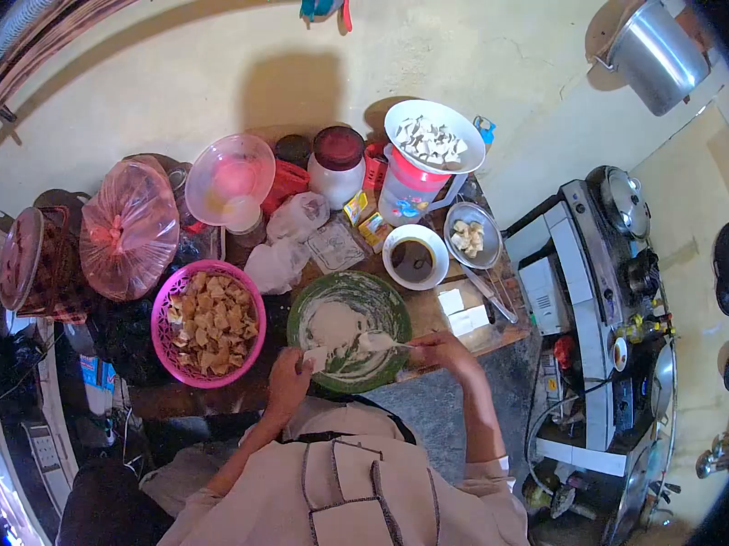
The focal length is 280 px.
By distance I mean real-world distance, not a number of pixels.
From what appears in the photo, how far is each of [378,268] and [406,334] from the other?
17.9 cm

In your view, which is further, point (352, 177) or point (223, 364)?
point (352, 177)

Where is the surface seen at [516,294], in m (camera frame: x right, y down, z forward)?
(0.417, 0.058, 0.689)

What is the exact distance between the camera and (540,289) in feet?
4.615

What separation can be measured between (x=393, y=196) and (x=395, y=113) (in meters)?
0.182

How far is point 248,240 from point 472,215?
1.830ft

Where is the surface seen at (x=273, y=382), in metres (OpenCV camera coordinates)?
(-0.139, 0.170, 0.394)

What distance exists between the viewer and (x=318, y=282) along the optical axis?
0.557m

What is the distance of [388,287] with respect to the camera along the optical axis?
0.573 m

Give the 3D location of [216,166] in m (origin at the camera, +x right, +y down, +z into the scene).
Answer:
(-0.333, -0.243, 0.540)

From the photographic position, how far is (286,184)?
0.570 metres

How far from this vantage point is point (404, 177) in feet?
1.727

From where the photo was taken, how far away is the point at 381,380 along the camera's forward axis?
54.4 cm

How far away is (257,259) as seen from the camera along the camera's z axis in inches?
21.92

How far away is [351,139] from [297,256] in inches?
10.61

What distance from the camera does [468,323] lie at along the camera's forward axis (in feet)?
2.056

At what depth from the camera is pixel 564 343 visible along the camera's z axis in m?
1.276

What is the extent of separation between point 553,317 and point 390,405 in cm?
103.6

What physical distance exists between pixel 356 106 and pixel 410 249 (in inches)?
20.39
